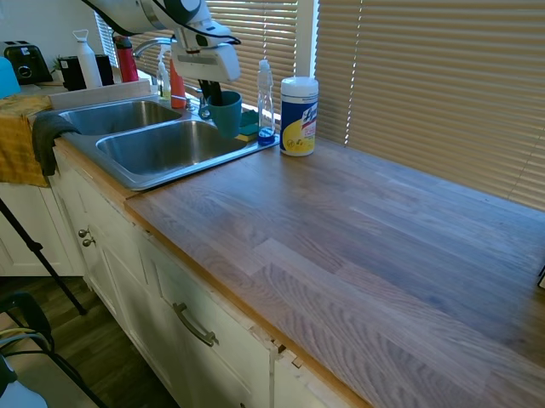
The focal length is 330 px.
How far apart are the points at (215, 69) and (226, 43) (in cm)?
5.8
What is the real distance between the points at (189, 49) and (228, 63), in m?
0.100
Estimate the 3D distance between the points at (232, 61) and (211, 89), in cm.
10.5
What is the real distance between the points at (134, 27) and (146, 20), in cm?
3.6
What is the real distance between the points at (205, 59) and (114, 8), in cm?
19.7
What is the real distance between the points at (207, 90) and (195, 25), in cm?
15.3
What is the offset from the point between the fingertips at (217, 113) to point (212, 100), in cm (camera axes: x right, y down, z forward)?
-0.7, -2.1, -3.6
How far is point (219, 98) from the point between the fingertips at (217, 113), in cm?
4.4
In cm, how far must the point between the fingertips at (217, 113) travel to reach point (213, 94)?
6.1
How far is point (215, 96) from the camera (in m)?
0.814
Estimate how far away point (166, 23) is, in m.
0.618
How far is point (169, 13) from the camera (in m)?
0.596
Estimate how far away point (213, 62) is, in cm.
73.1
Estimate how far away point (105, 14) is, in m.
0.613
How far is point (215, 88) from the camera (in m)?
0.801
